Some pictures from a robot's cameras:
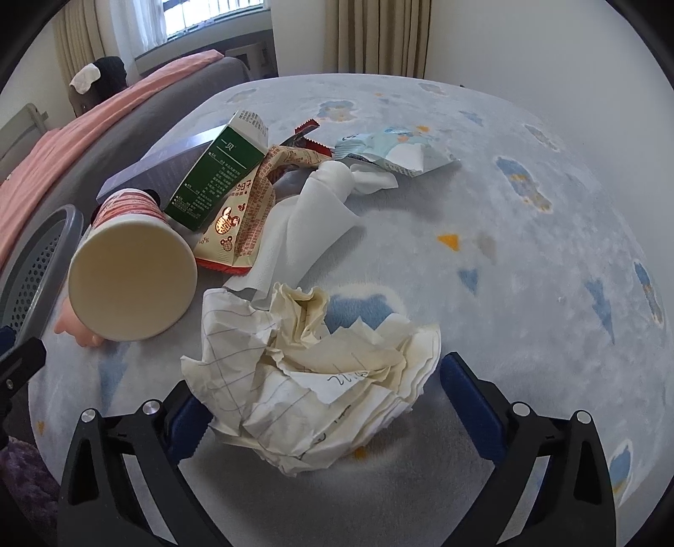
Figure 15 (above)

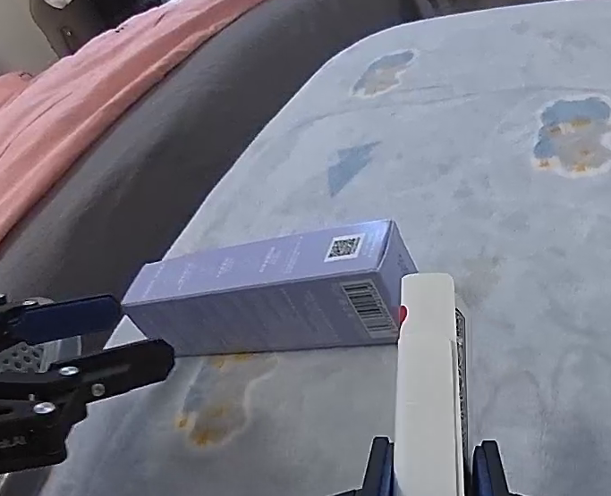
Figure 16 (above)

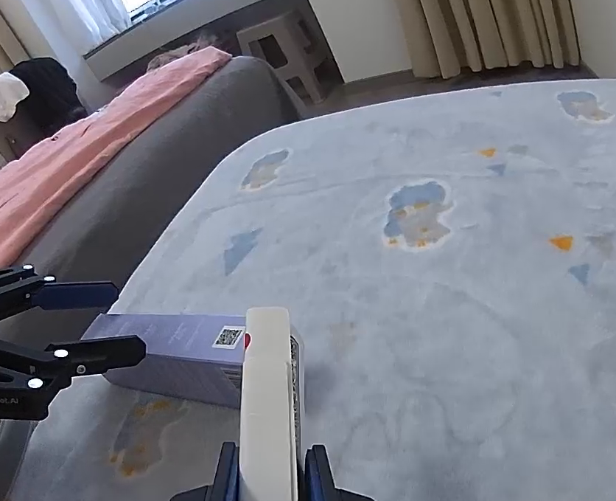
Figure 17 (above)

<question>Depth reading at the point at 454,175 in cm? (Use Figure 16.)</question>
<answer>Approx. 30.3 cm.</answer>
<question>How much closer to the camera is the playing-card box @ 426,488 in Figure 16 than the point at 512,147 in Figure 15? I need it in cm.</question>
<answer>13.8 cm.</answer>
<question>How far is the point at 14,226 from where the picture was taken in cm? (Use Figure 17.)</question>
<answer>Approx. 60.5 cm.</answer>
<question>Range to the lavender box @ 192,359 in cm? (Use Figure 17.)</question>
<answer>Approx. 22.1 cm.</answer>
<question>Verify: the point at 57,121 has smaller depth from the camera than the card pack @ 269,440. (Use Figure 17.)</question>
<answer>Nope.</answer>
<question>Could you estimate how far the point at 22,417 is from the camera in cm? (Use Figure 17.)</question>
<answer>Approx. 16.7 cm.</answer>
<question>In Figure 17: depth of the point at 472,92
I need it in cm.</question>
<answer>Approx. 47.7 cm.</answer>
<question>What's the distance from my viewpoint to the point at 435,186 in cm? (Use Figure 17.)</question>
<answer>Approx. 34.6 cm.</answer>
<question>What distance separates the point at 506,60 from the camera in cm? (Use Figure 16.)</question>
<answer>Approx. 38.9 cm.</answer>
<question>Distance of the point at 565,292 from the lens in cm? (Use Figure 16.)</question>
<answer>Approx. 20.8 cm.</answer>
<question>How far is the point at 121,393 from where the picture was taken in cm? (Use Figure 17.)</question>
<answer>Approx. 28.5 cm.</answer>
